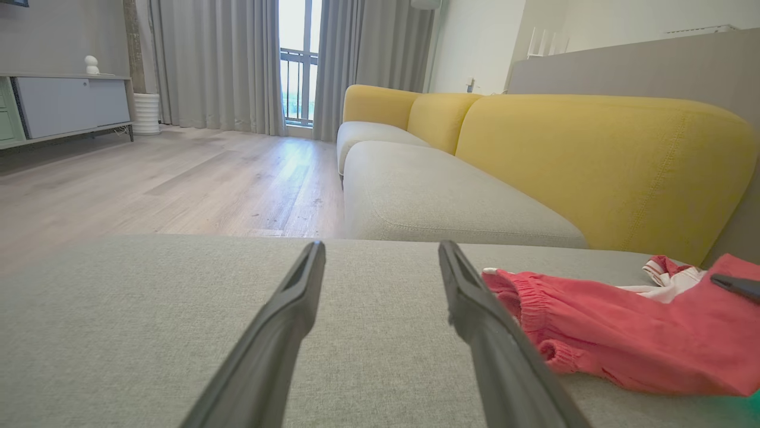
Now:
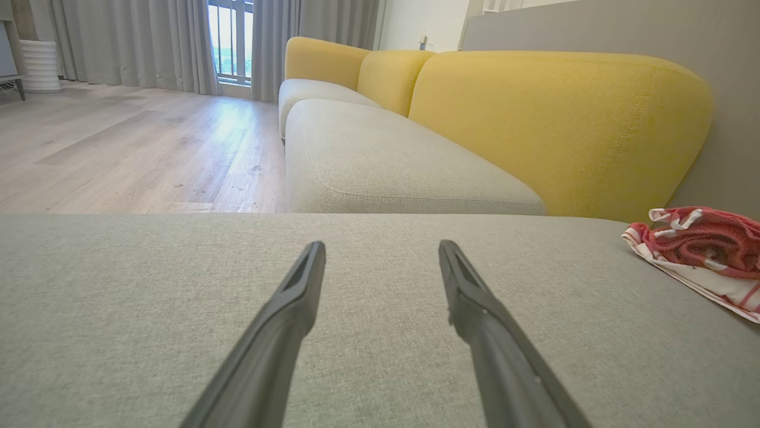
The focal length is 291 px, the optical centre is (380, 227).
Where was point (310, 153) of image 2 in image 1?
[369, 190]
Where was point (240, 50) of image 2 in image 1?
[305, 96]
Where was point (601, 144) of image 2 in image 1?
[638, 183]
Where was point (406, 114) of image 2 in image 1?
[453, 152]
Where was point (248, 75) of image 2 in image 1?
[311, 118]
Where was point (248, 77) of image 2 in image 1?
[311, 120]
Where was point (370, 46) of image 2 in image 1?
[420, 89]
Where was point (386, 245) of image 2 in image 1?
[432, 265]
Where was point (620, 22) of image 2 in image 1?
[661, 65]
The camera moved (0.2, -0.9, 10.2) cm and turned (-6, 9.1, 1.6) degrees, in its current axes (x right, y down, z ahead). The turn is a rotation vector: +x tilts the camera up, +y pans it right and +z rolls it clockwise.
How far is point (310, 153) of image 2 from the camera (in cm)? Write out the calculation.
Same point in image 1: (369, 190)
Lens distortion: small
Corrected for the turn = (369, 190) rotated by (6, -9.1, -1.6) degrees = (320, 158)
Shift in x = 320 - 310 = 10 px
Pixels from centre = 320 - 380 = -60 px
Depth = (focal length · move right - pixels from centre · move ahead) / shift = (291 · 0.2 - (-60) · 10.2) / 10 = (58.2 - (-612)) / 10 = 670.2 / 10 = 67.0 cm
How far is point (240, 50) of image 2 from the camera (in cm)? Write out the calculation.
Same point in image 1: (305, 96)
Lens distortion: small
Corrected for the turn = (305, 96) rotated by (6, -9.1, -1.6) degrees = (242, 51)
Shift in x = 242 - 240 = 2 px, too small to triangulate
Depth ≈ 300.9 cm
